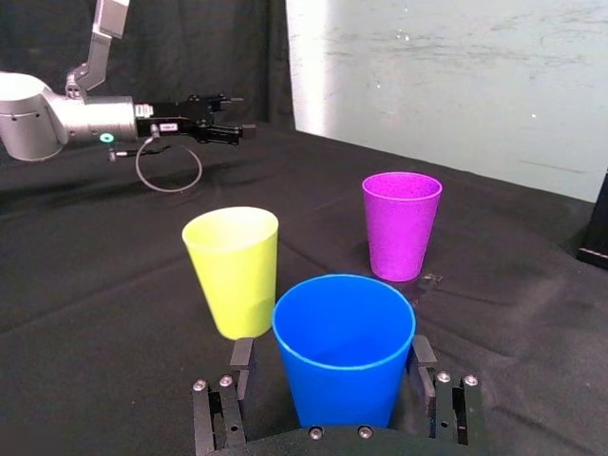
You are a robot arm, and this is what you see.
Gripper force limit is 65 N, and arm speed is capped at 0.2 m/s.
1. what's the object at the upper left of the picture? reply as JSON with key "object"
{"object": "robot arm"}
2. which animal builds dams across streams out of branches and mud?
the beaver
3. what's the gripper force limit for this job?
The gripper force limit is 65 N.
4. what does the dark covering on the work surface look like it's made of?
It looks like black fabric.
5. Please tell me the depth of the spot at (404, 80) as seen from the camera. Answer in metres.
around 0.903 m
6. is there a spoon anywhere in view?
No, there's no spoon in view.
7. Guess how far the blue cup at (344, 347) is from the lens. Answer in metres.
around 0.215 m
8. Need to know the nearer one: the yellow-green cup at (235, 269) or the spot at (358, 265).
the yellow-green cup at (235, 269)
